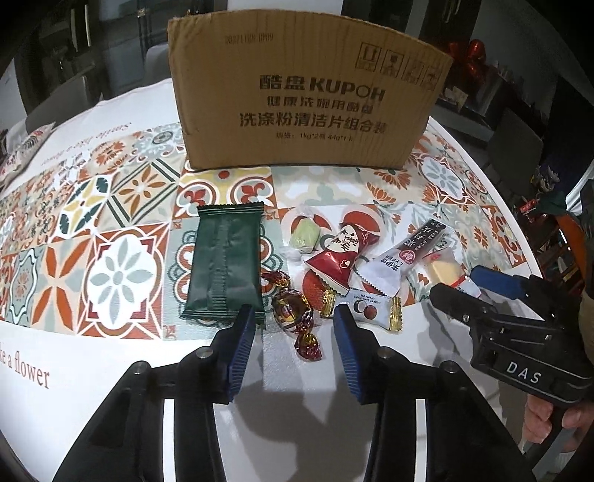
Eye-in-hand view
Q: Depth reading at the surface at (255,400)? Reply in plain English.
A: About 11.3 centimetres.
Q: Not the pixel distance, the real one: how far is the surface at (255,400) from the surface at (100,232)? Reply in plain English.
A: It comes to 19.8 centimetres.
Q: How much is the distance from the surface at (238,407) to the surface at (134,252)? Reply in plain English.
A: roughly 13.9 centimetres
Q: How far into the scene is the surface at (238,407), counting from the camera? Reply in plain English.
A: 11.0 centimetres from the camera.
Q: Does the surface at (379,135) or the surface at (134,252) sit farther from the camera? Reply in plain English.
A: The surface at (379,135), by depth.
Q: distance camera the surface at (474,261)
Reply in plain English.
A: Its depth is about 18.2 centimetres.
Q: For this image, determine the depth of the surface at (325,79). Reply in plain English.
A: It's roughly 13.5 centimetres from the lens.
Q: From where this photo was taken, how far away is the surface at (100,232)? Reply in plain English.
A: Somewhere near 15.7 centimetres.
